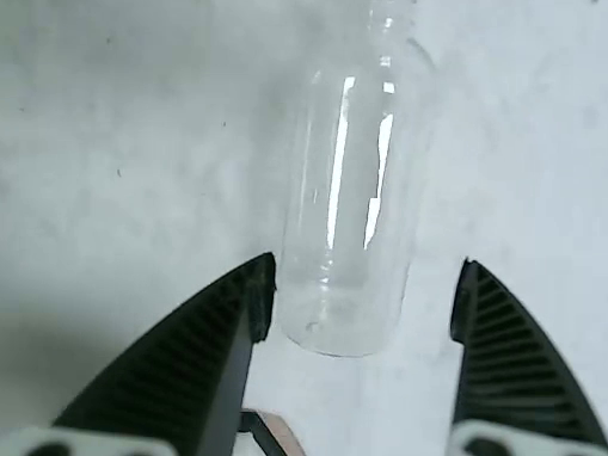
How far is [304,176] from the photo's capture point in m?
0.19

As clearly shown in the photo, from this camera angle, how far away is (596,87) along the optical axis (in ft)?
0.57

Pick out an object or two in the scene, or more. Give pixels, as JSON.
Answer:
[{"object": "clear bottle", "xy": [354, 195]}]

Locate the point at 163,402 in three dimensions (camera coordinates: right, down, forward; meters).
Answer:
(-0.023, 0.029, 0.091)

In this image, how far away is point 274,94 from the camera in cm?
17.7

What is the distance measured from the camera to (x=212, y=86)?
0.577 ft

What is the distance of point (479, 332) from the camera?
103 mm

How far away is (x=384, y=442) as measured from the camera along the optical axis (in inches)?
8.84

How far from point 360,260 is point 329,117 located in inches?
2.11

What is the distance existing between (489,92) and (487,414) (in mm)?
121

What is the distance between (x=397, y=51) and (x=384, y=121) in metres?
0.02

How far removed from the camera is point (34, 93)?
178 mm

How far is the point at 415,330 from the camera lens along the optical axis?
207mm

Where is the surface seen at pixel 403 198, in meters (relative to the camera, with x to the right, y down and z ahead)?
(0.035, -0.010, 0.188)
